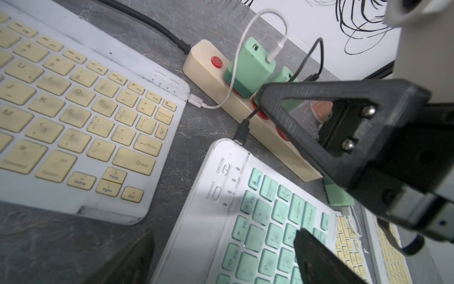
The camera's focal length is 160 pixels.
If someone accidentally deleted half the image and the part of the yellow keyboard at (89, 122) survived, which half went, left or right? -> right
If this photo were cropped to just its right half, would most of the yellow keyboard at (89, 122) survive the crop? -> no
